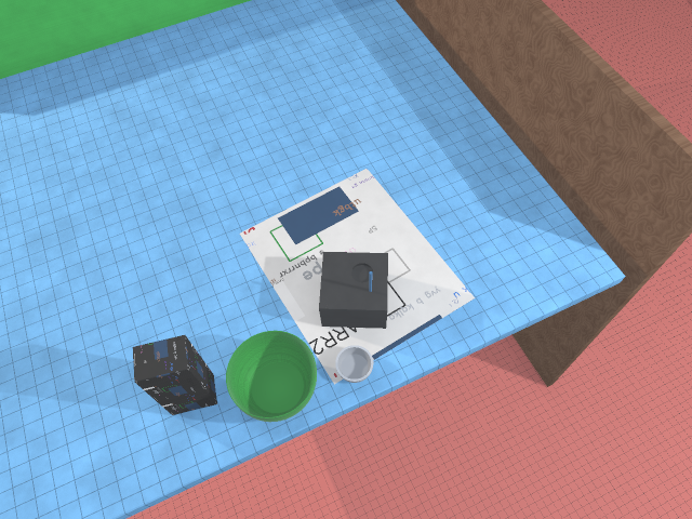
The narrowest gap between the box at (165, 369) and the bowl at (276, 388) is 3.1 cm.
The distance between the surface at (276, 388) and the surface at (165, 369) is 21.1 cm.
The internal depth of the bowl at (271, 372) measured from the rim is 7.2 cm.
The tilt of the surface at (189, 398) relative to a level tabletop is 90 degrees.
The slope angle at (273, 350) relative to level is 60 degrees.
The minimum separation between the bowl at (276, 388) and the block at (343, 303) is 5.9 cm.
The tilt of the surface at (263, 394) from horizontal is 0 degrees.
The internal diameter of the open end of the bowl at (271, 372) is 13.6 cm.
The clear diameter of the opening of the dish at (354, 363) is 5.4 cm.
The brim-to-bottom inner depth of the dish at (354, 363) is 1.9 cm.
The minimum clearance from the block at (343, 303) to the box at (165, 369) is 19.7 cm.
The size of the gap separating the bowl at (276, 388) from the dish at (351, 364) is 3.7 cm.
